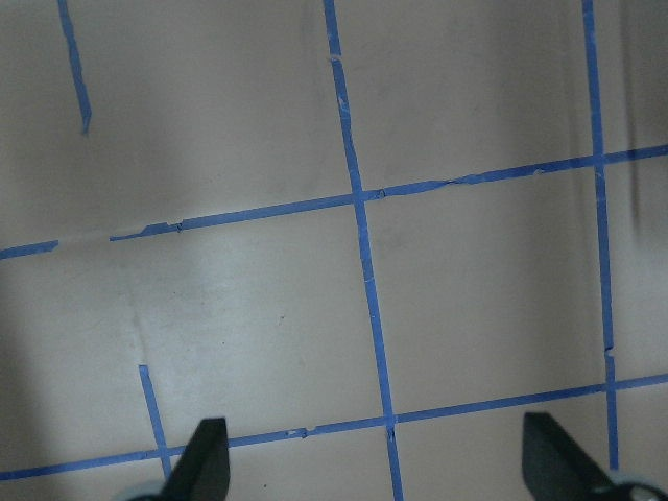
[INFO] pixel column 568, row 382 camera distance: 512 millimetres
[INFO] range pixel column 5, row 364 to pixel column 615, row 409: 650 millimetres
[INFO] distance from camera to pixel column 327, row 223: 480 millimetres
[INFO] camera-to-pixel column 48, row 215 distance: 476 millimetres
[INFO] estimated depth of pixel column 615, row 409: 518 millimetres
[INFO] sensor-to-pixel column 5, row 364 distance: 503 millimetres
